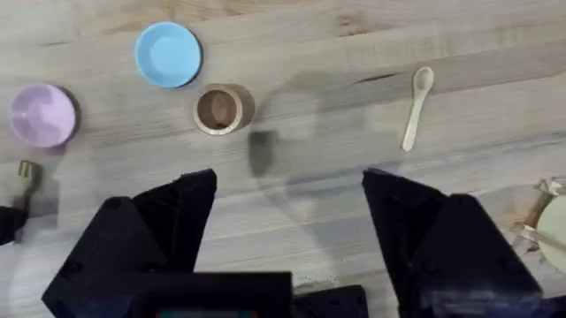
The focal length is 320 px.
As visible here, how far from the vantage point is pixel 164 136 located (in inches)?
16.45

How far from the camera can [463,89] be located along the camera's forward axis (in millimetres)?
426

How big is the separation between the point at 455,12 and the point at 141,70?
1.317 ft

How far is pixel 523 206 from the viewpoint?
44.8cm

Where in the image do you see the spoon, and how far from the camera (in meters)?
(417, 106), 0.421 meters

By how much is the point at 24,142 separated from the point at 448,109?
55.2cm

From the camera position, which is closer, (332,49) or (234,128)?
(234,128)

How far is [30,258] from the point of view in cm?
43.0

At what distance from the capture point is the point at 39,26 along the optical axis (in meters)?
0.396

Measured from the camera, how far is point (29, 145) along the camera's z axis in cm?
41.3

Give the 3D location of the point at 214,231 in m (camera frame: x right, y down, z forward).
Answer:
(-0.097, 0.105, 0.435)

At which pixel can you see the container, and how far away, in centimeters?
[222,109], 38.3 centimeters

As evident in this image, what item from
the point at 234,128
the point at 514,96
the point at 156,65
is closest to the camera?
the point at 234,128

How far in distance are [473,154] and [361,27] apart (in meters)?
0.227

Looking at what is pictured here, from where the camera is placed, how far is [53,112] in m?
0.404

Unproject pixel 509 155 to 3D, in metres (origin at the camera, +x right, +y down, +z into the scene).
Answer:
(0.303, 0.001, 0.439)

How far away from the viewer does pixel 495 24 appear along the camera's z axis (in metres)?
0.418

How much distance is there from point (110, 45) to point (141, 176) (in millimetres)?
169
